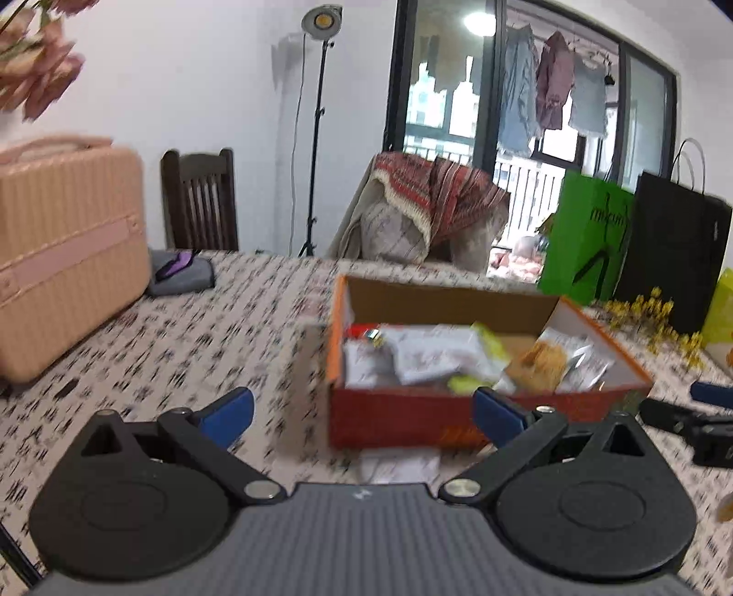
The table seen at (193, 330) and the spot at (467, 190) are 101.1 cm apart.
Weighing the spot at (467, 190) against the table seen at (193, 330) for camera distance, the nearer is the table seen at (193, 330).
Comparing how far the spot at (252, 309) and the orange box seen at (412, 413) are from the camera, the farther is the spot at (252, 309).
The spot at (427, 383) sits 24.5 cm from the camera.
The depth at the spot at (484, 28) is 151.1 cm.
Compared with the spot at (80, 297), the spot at (608, 253) is farther from the lens by 26.0 cm.
